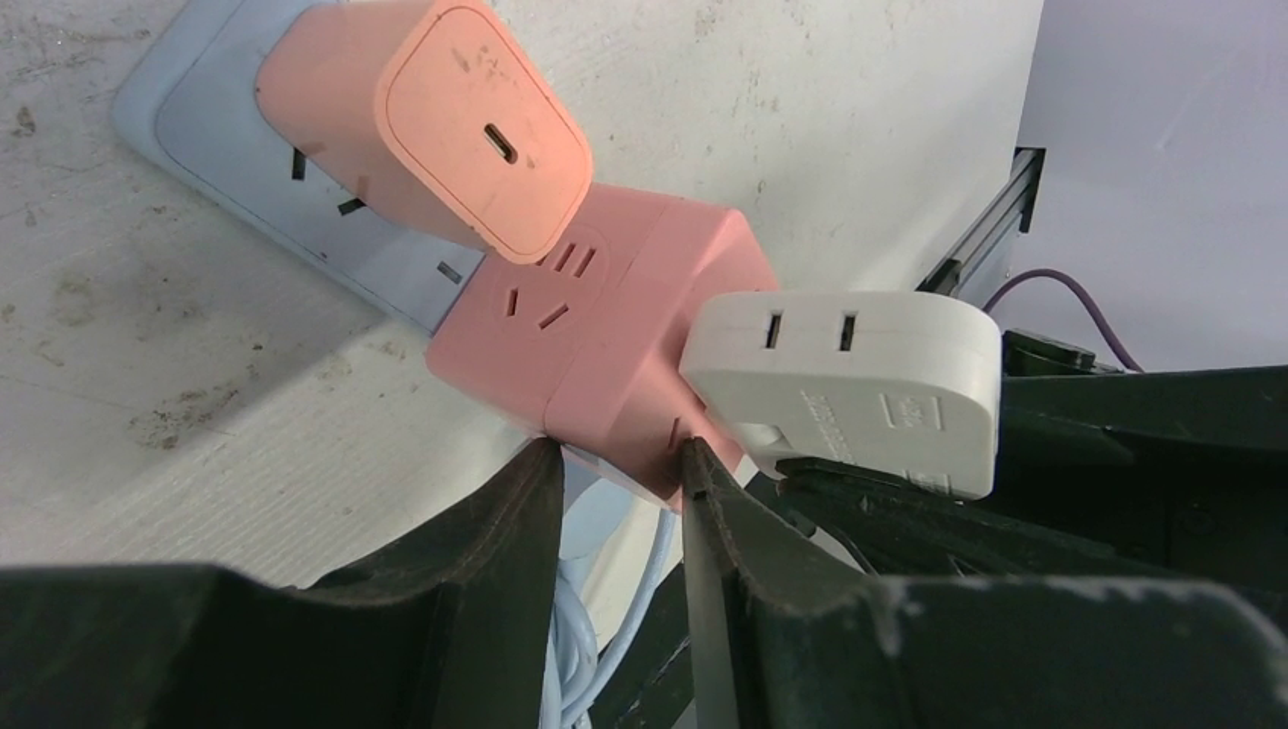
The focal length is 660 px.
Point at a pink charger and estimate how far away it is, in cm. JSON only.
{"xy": [561, 337], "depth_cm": 13.9}
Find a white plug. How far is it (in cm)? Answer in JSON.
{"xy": [851, 378], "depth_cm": 11.1}
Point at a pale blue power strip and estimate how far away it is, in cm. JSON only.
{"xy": [186, 110], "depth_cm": 13.0}
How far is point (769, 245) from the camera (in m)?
0.321
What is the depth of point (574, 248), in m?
0.152
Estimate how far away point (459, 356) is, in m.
0.152
